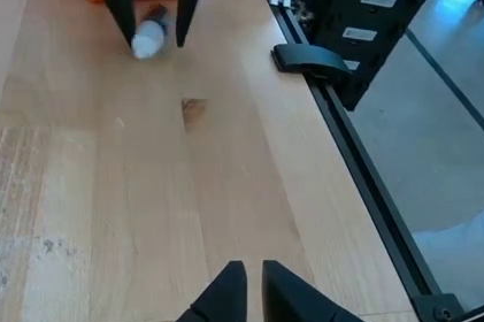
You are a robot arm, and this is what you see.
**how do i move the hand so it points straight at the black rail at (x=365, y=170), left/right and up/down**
Right: 3.0 in, up: 0.1 in

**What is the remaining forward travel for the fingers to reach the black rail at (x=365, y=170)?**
4.6 in

